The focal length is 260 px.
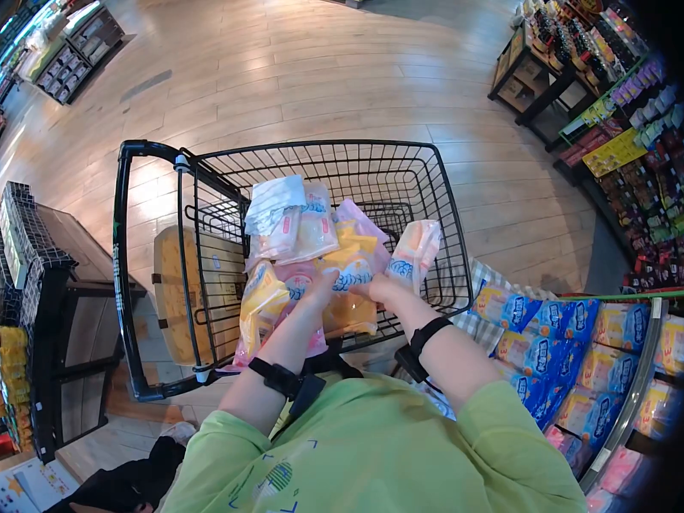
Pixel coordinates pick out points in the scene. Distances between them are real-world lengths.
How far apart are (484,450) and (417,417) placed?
0.450ft

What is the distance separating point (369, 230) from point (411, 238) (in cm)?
10.6

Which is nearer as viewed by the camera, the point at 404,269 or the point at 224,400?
the point at 224,400

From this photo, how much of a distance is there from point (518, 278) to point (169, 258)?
1.928 meters

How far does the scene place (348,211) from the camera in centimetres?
65.5

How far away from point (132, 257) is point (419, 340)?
6.581 ft

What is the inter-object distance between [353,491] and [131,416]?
2249mm

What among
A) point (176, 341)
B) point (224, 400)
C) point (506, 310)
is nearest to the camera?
point (224, 400)

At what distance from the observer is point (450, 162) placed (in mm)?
1585

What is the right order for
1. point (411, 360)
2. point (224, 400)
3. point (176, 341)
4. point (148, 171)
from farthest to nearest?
1. point (148, 171)
2. point (176, 341)
3. point (411, 360)
4. point (224, 400)

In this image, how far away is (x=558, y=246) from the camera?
5.403 feet

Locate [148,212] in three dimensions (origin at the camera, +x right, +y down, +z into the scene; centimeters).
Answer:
(-134.5, -31.7, 145.8)

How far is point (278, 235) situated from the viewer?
1.860 ft

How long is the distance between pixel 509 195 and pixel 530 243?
14.80 inches

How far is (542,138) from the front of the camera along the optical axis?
191.0cm

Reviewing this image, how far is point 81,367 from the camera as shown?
2.937ft

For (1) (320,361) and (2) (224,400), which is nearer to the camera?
(2) (224,400)

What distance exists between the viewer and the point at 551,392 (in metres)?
0.653

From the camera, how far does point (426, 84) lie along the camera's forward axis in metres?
1.709

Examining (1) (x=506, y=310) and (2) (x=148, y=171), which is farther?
(2) (x=148, y=171)

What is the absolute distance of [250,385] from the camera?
324mm

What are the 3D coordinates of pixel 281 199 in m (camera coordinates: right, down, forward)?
(-0.140, -0.133, 0.596)

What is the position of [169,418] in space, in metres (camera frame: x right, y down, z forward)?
(-1.186, 1.149, 1.289)
